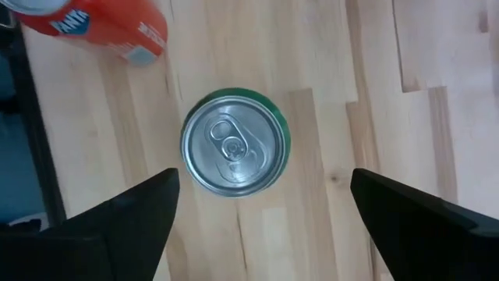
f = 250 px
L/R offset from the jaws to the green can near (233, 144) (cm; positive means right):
-1.8
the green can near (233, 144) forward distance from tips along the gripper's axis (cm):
2.8
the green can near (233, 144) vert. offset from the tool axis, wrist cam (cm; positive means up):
0.6
